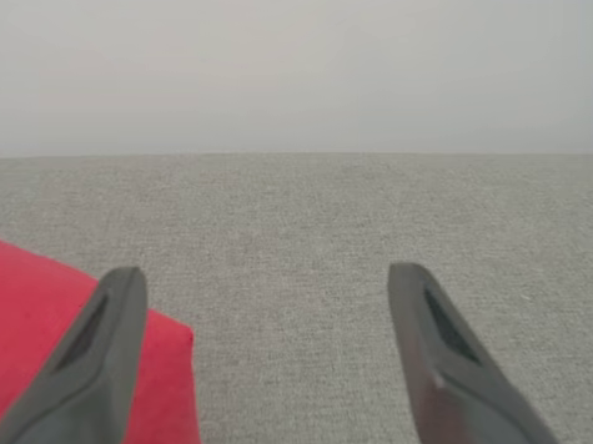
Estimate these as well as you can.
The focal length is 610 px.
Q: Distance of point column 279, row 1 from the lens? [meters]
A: 0.517 m
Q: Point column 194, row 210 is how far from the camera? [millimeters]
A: 348 mm
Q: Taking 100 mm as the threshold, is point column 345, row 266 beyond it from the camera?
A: yes
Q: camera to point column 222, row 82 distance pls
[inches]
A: 21.8 in
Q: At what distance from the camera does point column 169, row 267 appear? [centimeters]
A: 30.1 cm
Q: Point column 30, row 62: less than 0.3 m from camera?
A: no
